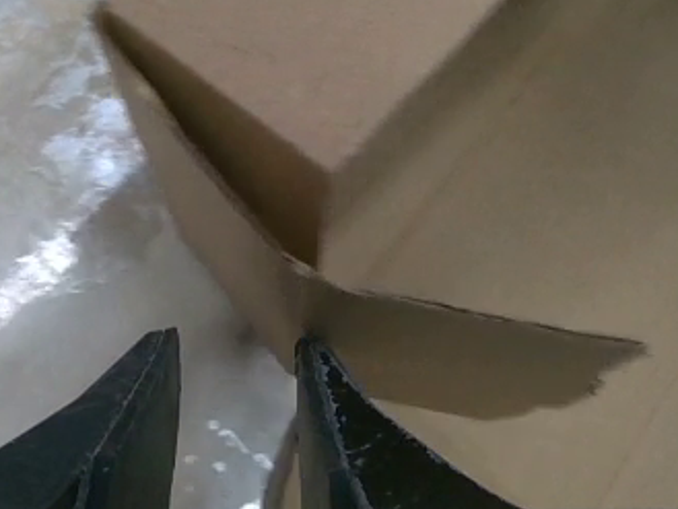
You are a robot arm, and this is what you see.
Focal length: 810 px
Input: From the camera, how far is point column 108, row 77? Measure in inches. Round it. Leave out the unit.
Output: 8
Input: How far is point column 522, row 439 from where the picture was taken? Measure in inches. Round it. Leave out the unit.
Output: 9
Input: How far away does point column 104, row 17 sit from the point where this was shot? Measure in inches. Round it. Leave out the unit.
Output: 5
